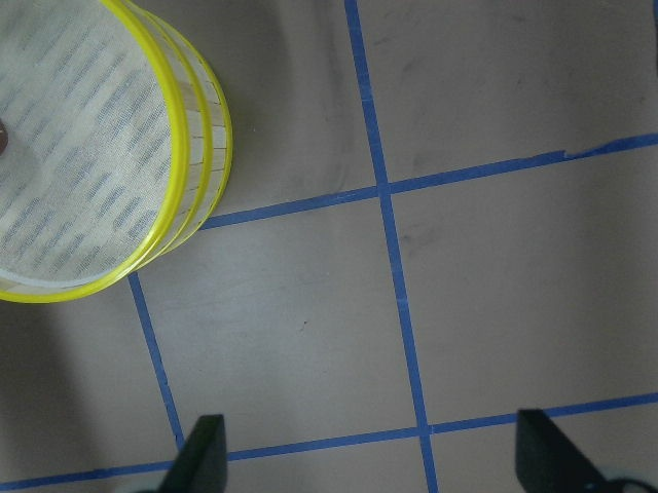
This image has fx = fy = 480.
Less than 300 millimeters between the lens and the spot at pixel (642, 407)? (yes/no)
no

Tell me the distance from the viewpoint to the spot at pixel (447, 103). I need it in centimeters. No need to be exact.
40

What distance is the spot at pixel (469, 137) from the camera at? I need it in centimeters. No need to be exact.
40

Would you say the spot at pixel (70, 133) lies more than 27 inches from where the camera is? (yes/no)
no

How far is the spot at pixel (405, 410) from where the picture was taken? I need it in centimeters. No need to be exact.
46

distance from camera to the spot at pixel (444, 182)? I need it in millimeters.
411

